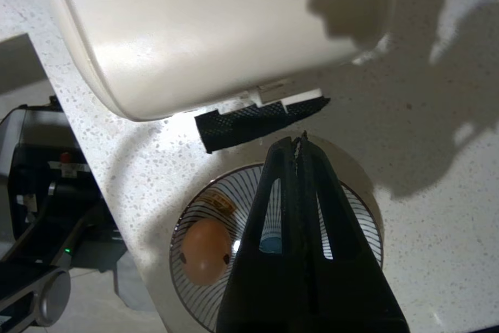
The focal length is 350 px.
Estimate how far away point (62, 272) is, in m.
0.740
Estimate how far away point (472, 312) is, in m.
0.342
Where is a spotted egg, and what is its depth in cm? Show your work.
Position in the image: (205, 252)
Edges: (206, 218), (206, 285)
Size in pixels = 285 - 218 = 67 px
Actual size ≈ 5.5 cm
Depth = focal length * actual size / size in pixels = 350 * 5.5 / 67 = 28.7 cm
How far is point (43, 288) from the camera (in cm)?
68.7
